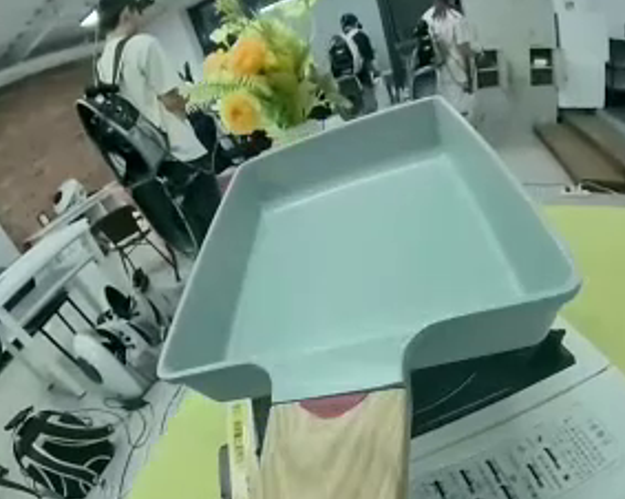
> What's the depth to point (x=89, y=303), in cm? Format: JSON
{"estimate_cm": 239.1}
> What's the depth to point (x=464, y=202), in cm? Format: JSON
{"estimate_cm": 16.8}
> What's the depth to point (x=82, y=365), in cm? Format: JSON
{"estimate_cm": 143.8}
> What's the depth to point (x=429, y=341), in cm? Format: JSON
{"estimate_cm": 10.2}
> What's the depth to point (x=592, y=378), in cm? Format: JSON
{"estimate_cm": 15.3}
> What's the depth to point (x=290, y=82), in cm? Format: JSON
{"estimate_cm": 32.6}
